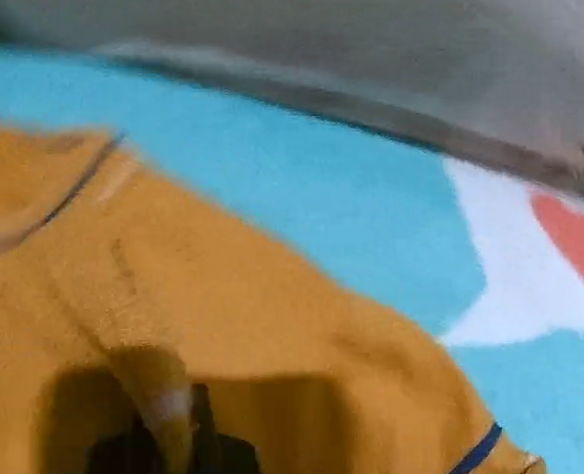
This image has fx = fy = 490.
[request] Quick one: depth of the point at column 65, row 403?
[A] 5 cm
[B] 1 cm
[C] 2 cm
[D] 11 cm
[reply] [D] 11 cm
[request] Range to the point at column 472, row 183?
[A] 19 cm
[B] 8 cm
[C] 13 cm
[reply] [A] 19 cm
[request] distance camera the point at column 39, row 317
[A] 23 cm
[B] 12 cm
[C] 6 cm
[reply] [B] 12 cm
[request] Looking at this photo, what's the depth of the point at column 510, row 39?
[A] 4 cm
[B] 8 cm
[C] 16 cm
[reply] [C] 16 cm
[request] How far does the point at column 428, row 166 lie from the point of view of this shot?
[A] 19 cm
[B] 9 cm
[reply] [A] 19 cm
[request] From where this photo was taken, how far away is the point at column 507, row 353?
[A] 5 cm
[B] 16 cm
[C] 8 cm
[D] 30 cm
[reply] [B] 16 cm
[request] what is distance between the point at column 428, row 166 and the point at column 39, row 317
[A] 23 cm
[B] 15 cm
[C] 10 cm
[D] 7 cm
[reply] [B] 15 cm
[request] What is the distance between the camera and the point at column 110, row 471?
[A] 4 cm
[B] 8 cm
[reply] [B] 8 cm
